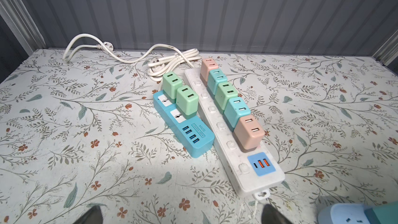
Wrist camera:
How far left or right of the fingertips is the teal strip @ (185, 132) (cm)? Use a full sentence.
For the fingers to line up with the teal strip @ (185, 132), the hand should shift 1.0 centimetres right.

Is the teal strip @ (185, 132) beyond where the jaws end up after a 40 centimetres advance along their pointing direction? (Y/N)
N

